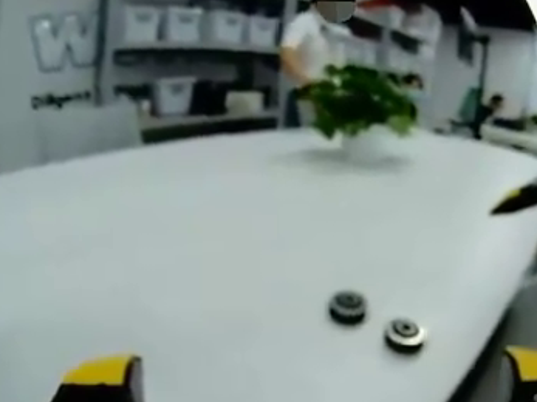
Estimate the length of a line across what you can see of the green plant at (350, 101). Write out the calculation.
Real span ≈ 30.3 cm
Endpoints: (313, 103), (411, 99)
Apparent span = sqrt((411 - 313)^2 + (103 - 99)^2) = 98 px
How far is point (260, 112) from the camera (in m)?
2.708
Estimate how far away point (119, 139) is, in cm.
115.6
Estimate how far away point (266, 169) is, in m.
0.875
